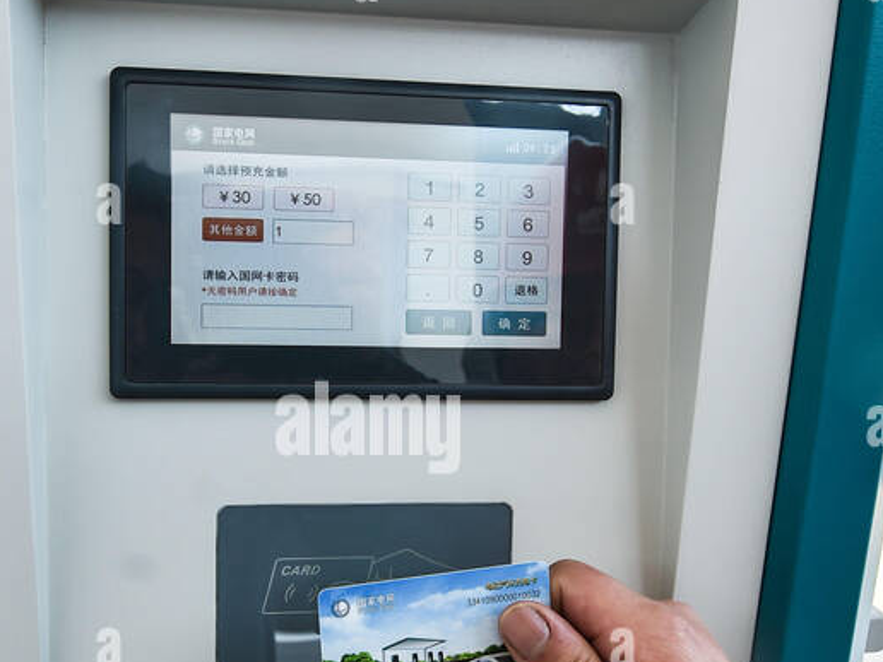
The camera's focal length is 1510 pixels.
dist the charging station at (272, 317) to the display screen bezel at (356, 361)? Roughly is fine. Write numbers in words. Forty millimetres.
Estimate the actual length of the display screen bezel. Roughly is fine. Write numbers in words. Two hundred eleven millimetres.
